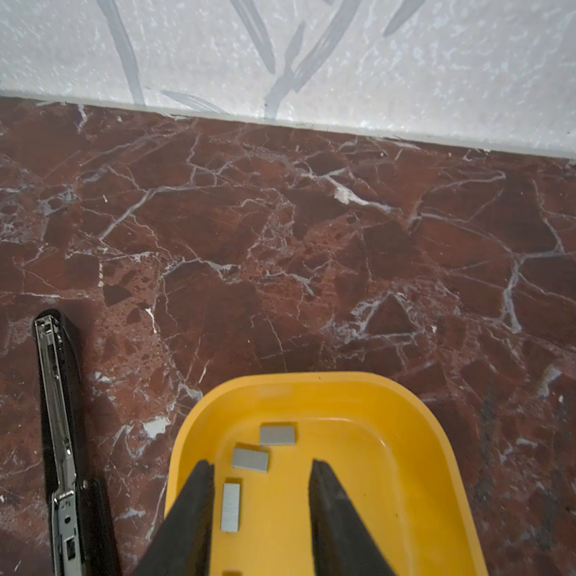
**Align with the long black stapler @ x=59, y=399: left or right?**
left

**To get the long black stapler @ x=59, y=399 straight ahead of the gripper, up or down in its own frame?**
down

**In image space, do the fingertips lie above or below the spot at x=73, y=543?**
above

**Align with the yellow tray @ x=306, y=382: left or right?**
right

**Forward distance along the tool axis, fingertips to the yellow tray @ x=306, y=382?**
9.9 centimeters

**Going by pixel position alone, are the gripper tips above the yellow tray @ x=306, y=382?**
no

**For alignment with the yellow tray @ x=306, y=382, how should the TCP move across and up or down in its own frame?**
right by 3.3 centimeters; down by 5.6 centimeters

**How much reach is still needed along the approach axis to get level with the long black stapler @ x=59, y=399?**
12.9 centimeters

